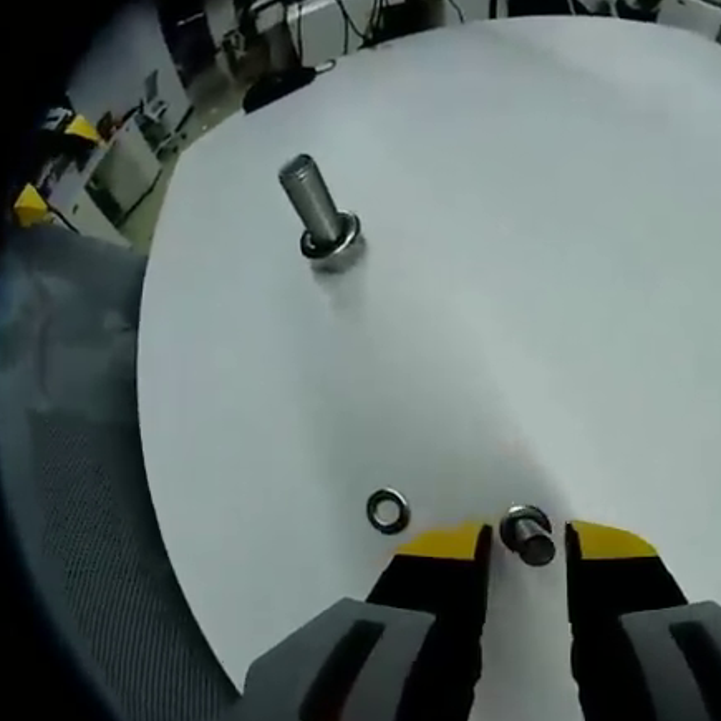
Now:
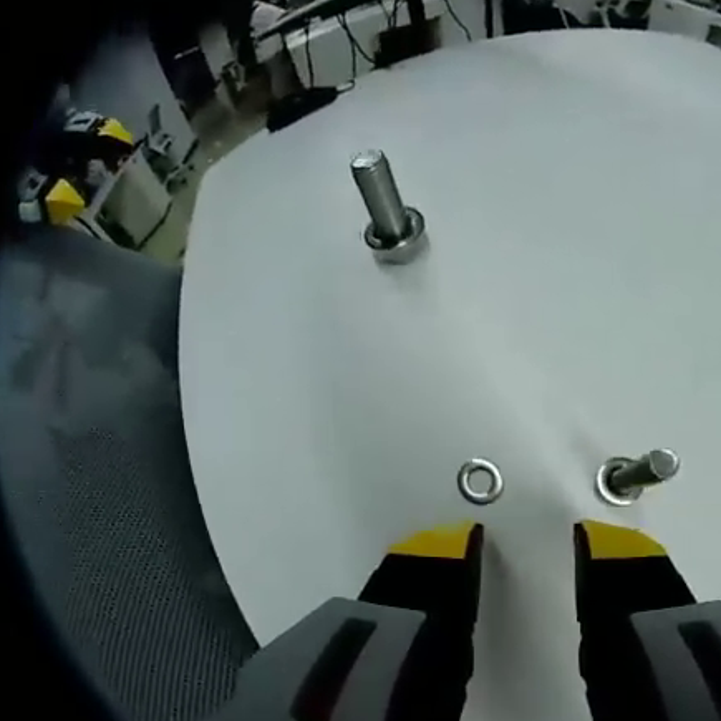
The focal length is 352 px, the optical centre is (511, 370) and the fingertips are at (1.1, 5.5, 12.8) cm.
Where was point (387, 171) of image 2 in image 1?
[318, 179]
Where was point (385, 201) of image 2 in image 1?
[317, 208]
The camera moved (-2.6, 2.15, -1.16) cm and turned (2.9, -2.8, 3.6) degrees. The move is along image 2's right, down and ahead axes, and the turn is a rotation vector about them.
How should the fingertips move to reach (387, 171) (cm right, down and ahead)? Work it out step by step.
Match in image 1: (318, 179)
Lens distortion: too large to triangulate
Depth: about 14.1 cm
Right of the camera: about -6.0 cm
Down from the camera: about -9.5 cm
Offset = (right, down, depth) - fingertips = (-6.0, -9.5, 14.1) - (1.1, 5.5, 12.8) = (-7.1, -15.0, 1.3) cm
Would closing now pinch that exact spot? no
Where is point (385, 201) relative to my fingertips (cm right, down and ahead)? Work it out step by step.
Match in image 1: (317, 208)
Lens distortion: too large to triangulate
Depth: about 15.4 cm
Right of the camera: about -6.4 cm
Down from the camera: about -8.5 cm
Offset = (right, down, depth) - fingertips = (-6.4, -8.5, 15.4) - (1.1, 5.5, 12.8) = (-7.5, -14.0, 2.6) cm
Would closing now pinch that exact spot? no
